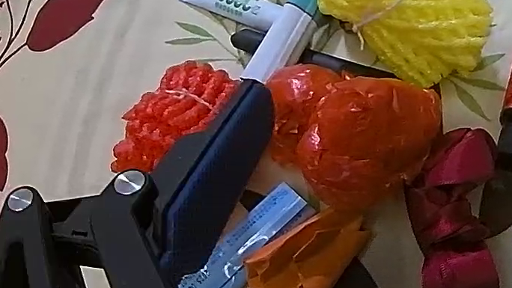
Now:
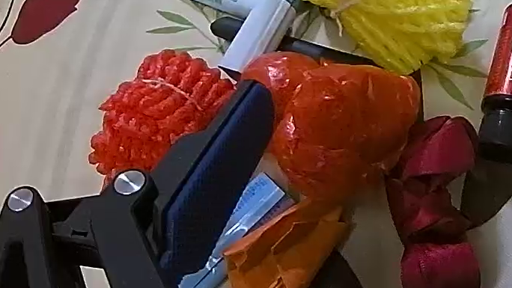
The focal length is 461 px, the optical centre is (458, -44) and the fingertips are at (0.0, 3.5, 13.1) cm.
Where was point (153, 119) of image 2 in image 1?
[177, 129]
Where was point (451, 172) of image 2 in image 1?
[471, 182]
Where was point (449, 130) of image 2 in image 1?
[470, 142]
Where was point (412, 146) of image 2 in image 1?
[434, 157]
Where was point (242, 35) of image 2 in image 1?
[263, 48]
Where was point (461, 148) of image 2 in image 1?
[481, 159]
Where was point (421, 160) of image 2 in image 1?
[443, 170]
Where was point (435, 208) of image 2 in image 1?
[456, 217]
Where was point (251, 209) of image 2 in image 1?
[273, 218]
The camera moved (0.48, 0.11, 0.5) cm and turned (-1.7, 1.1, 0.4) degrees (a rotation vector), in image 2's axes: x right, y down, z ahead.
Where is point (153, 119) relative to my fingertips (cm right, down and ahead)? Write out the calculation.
Same point in image 1: (177, 129)
Lens distortion: too large to triangulate
Depth ≈ 12.5 cm
Right of the camera ≈ -10.5 cm
Down from the camera ≈ 5.6 cm
From the fingertips = (right, down, depth) - fingertips = (-10.5, 5.6, 12.5) - (0.0, 3.5, 13.1) = (-10.5, 2.1, -0.6) cm
Between the fingers? no
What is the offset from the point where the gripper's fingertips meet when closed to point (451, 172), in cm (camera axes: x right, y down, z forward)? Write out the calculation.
Same point in image 1: (471, 182)
Lens distortion: too large to triangulate
Depth ≈ 14.1 cm
Right of the camera ≈ -0.2 cm
Down from the camera ≈ 7.2 cm
From the fingertips = (right, down, depth) - fingertips = (-0.2, 7.2, 14.1) - (0.0, 3.5, 13.1) = (-0.2, 3.7, 1.0) cm
Between the fingers? no
